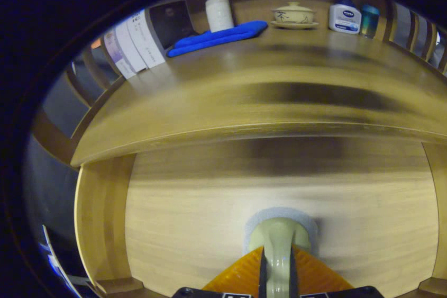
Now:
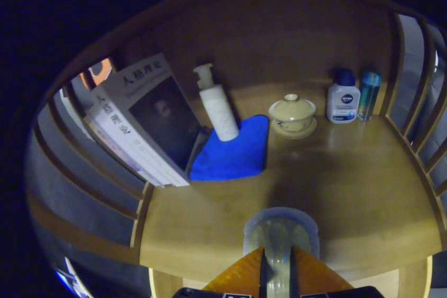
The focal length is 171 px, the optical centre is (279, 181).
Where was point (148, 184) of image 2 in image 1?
[121, 77]
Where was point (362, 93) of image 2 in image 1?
[363, 17]
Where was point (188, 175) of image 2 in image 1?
[167, 53]
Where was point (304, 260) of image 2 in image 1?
on the gripper
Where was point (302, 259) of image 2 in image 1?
on the gripper
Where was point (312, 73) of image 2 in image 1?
out of view
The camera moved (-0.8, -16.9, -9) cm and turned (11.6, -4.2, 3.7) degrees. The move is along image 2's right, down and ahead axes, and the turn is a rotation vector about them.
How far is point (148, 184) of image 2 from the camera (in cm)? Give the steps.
Same point in image 1: (121, 77)
Lens distortion: too large to triangulate
Estimated depth ≈ 28.0 cm
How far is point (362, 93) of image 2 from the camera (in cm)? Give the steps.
Same point in image 1: (363, 17)
Lens distortion: too large to triangulate
Estimated depth ≈ 26.5 cm
